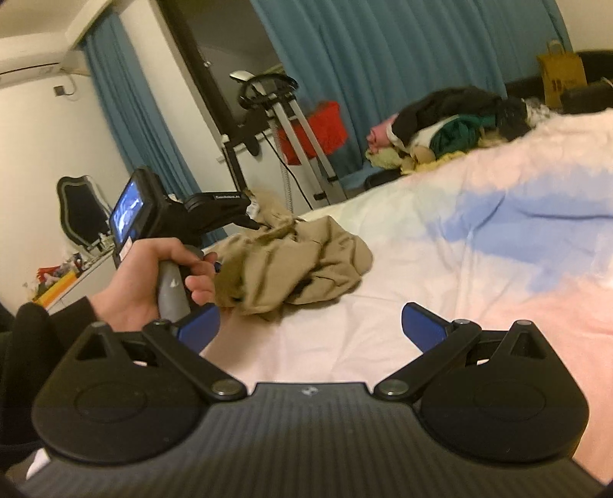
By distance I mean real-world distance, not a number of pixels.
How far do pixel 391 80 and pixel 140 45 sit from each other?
177.9 centimetres

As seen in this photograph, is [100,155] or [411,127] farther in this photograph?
[100,155]

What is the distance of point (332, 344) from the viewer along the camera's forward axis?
0.876ft

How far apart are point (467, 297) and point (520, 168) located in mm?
288

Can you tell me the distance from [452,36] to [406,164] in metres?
0.82

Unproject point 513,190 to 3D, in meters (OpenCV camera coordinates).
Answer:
(0.300, -0.072, 0.342)

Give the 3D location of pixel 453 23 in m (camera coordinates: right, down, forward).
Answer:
(0.746, -1.136, 1.033)

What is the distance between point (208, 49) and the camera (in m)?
1.55

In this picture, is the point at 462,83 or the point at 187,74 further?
the point at 187,74

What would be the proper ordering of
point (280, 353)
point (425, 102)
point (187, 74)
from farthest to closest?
point (187, 74) → point (425, 102) → point (280, 353)

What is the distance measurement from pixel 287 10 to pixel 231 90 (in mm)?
698

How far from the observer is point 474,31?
3.358ft

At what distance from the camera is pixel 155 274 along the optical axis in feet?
0.78

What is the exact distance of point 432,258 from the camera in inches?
12.62

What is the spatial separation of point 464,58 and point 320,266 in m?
1.48

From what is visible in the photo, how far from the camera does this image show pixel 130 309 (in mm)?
214

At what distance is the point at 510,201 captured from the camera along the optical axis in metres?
0.33

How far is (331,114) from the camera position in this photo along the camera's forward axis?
3.611 feet

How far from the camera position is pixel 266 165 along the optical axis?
1723 millimetres

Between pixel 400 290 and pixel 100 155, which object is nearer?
pixel 400 290

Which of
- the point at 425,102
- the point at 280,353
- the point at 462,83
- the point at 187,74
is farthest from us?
the point at 187,74

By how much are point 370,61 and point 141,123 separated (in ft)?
5.08

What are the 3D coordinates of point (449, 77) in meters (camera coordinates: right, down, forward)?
(0.732, -0.854, 1.201)
